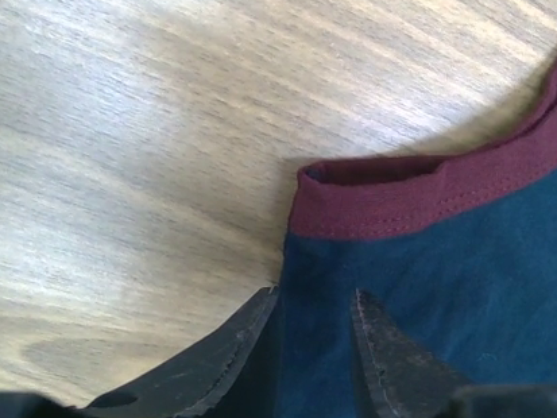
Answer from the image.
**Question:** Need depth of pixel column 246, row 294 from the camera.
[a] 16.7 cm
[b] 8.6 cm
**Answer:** a

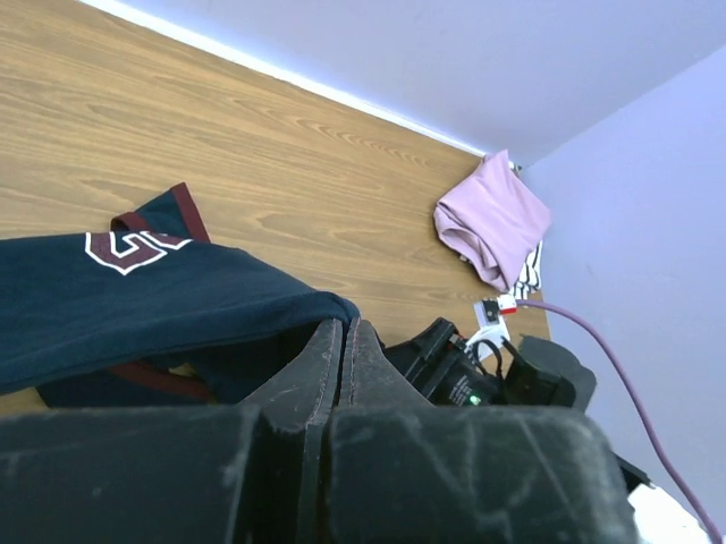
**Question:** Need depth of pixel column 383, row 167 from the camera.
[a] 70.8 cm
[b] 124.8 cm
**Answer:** a

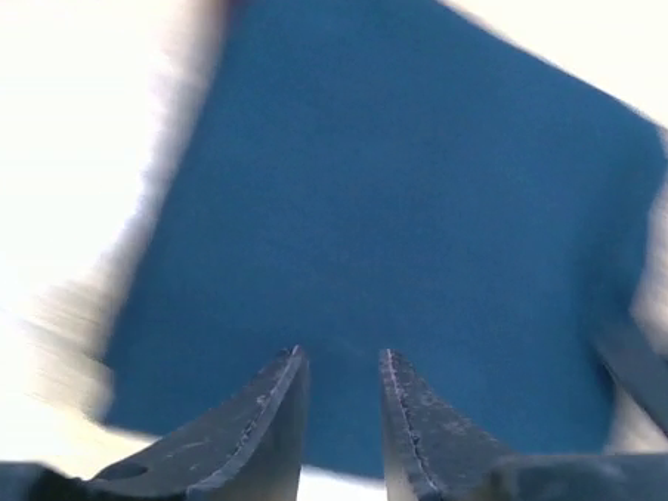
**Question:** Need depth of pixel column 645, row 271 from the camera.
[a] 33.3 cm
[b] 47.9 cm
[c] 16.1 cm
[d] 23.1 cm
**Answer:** a

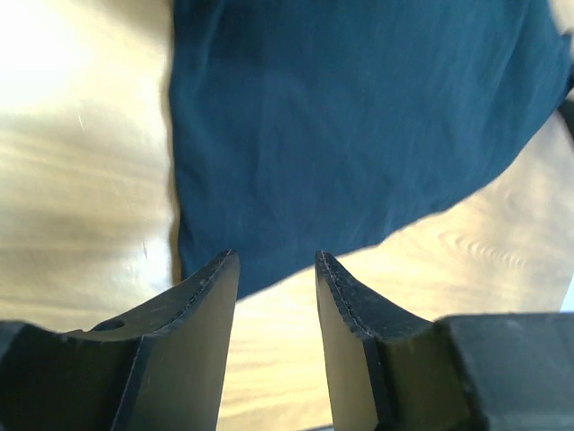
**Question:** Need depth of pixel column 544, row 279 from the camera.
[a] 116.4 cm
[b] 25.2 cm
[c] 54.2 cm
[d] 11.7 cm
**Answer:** c

